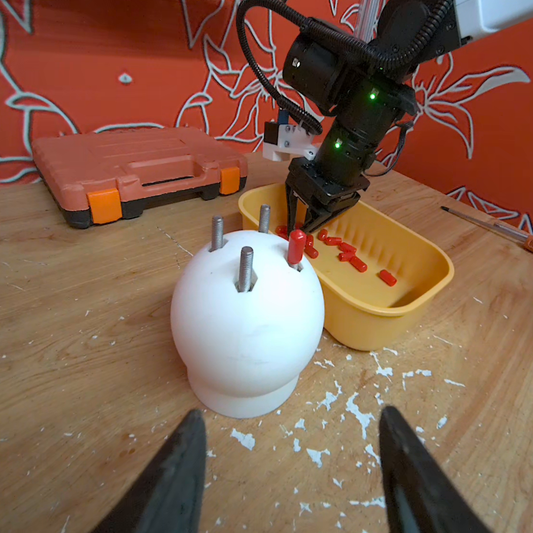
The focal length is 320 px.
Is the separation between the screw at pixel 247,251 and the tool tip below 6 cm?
No

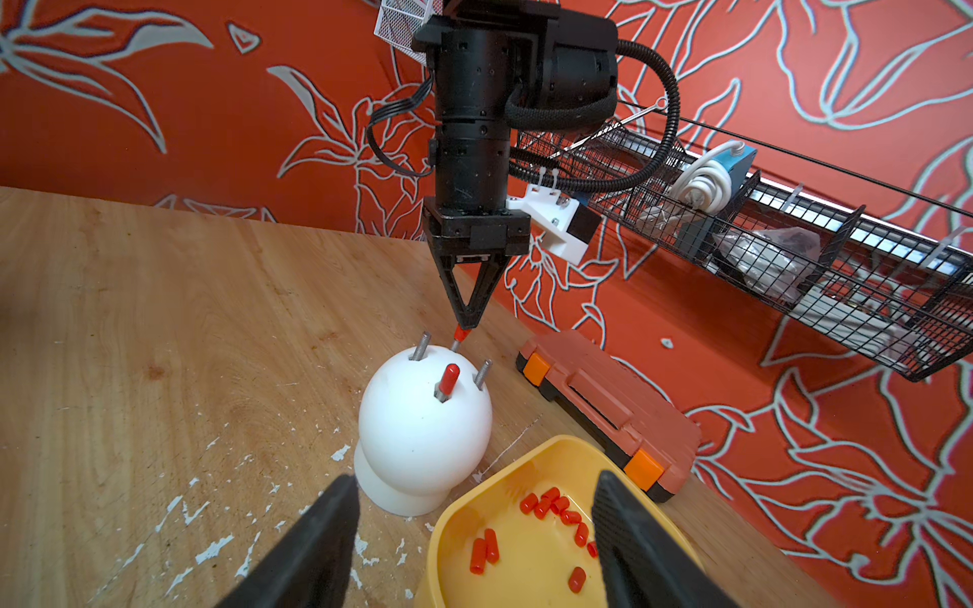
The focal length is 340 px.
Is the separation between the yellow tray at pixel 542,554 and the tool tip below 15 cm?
No

